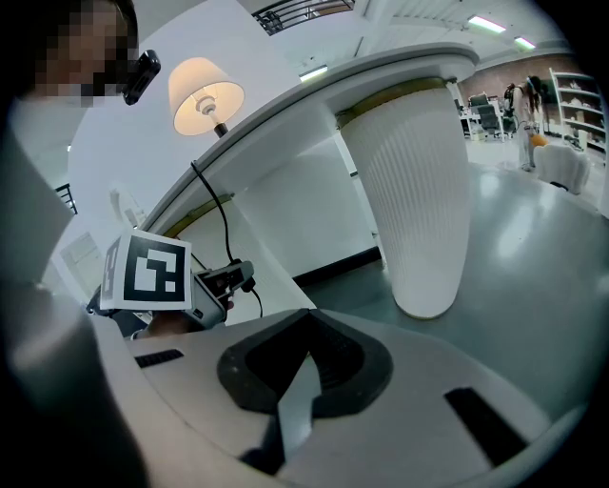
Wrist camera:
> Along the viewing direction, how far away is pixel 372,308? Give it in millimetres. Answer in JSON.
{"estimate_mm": 620}
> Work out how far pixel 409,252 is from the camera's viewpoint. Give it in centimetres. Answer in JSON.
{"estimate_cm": 32.4}
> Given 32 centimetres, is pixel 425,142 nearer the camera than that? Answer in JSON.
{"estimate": true}
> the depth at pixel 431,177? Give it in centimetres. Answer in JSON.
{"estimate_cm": 20.5}
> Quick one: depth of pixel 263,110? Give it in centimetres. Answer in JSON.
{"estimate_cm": 13.3}
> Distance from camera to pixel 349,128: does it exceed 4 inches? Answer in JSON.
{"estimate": true}
